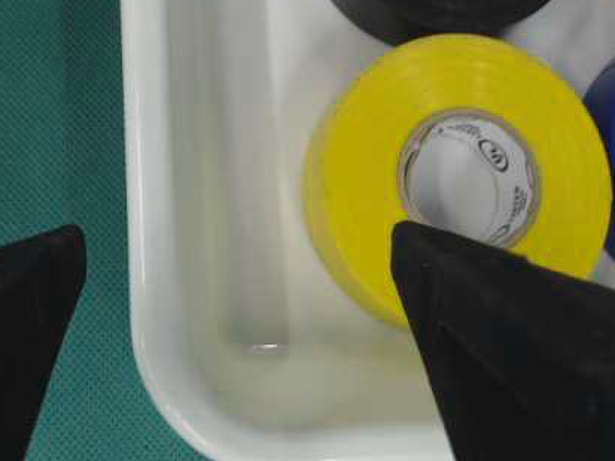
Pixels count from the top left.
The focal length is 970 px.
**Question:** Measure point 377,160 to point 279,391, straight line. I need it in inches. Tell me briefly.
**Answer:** About 2.3 inches, straight-line.

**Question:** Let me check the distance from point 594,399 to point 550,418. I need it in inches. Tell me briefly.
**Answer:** Best guess: 0.5 inches.

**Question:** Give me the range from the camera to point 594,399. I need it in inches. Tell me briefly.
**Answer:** It's roughly 3.4 inches from the lens.

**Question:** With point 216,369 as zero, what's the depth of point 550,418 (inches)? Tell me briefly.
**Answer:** -4.4 inches, approximately.

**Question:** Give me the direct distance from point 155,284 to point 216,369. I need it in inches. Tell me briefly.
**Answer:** It's about 1.2 inches.

